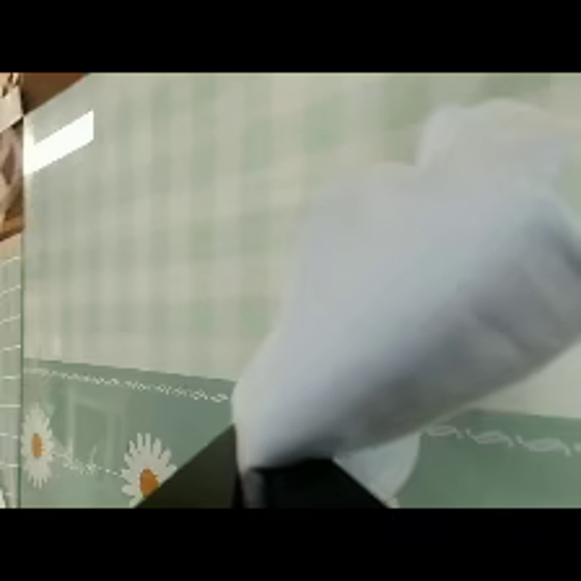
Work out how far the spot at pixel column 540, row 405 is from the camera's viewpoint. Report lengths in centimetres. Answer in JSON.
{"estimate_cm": 34.9}
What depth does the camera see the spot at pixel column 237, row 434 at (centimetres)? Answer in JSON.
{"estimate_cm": 18.4}
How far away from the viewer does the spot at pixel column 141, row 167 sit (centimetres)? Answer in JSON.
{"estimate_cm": 65.3}
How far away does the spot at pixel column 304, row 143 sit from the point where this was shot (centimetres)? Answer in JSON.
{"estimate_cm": 46.5}
